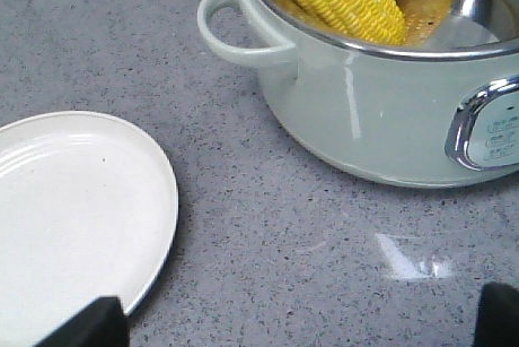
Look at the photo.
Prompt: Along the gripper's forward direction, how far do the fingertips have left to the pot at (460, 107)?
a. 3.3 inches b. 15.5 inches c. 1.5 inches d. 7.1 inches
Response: d

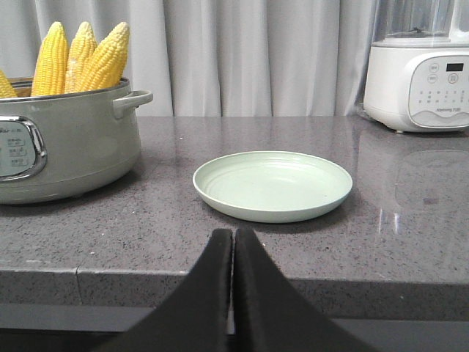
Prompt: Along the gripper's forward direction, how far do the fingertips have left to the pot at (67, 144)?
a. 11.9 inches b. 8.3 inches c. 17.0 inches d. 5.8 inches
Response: a

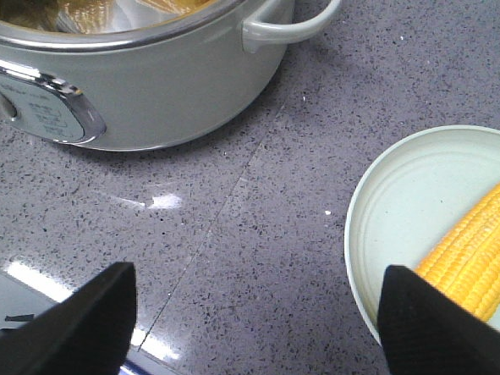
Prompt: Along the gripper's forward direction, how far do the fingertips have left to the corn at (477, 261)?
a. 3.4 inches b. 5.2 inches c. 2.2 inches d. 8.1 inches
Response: b

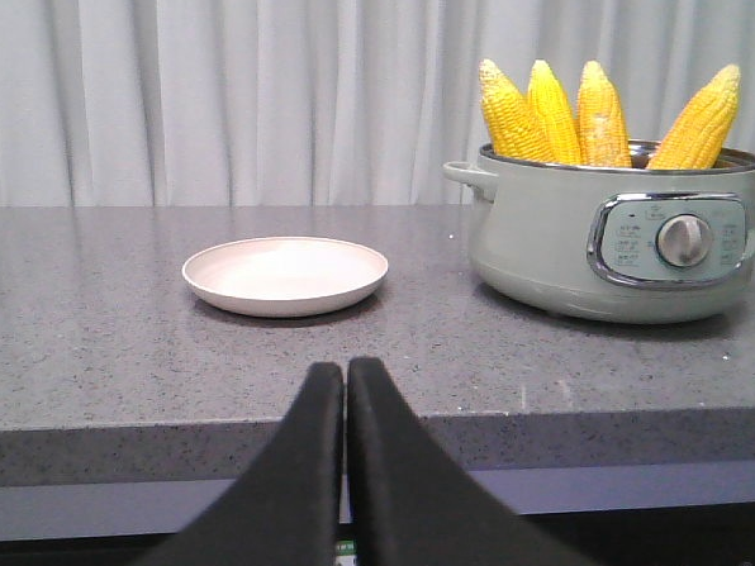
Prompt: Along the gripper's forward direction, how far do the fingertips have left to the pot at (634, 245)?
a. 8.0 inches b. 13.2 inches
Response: b

